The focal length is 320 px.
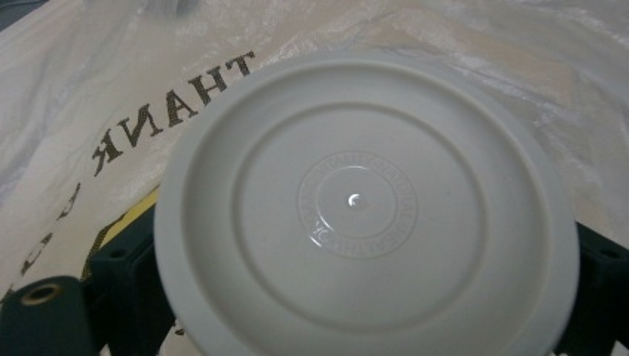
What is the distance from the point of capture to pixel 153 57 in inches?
5.66

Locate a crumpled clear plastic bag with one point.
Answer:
[89, 89]

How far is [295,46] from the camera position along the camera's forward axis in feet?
0.590

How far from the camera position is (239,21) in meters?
0.164

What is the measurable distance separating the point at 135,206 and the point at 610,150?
0.218 m

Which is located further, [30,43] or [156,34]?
[30,43]

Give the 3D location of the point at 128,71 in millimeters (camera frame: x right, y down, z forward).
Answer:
(-78, -45, 135)

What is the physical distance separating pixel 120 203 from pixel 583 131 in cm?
21.8

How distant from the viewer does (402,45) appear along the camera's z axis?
192 mm

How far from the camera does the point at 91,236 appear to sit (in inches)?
6.22

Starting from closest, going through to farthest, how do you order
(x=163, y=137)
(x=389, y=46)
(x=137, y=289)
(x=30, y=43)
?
(x=137, y=289), (x=163, y=137), (x=389, y=46), (x=30, y=43)

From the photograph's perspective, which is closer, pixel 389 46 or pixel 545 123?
pixel 545 123

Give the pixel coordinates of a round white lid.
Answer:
[364,203]

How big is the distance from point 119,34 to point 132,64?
1.4 cm

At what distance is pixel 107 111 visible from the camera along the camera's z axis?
0.133 m

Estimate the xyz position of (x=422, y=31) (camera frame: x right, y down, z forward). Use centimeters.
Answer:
(6.3, -8.6, 18.7)

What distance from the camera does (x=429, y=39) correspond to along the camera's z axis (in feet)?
0.609

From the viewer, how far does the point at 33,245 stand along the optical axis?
0.360 feet
